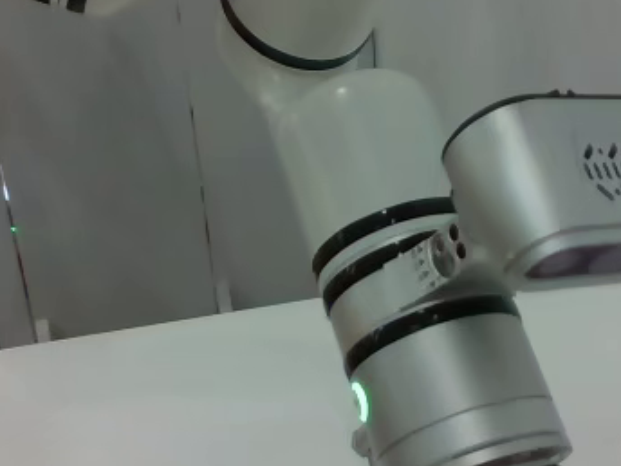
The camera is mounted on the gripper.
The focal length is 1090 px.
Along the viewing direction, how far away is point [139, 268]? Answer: 197 cm
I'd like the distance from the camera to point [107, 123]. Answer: 185 cm
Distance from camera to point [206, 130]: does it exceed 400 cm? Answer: nope
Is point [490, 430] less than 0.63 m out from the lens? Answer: yep
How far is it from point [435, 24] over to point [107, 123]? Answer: 57 cm
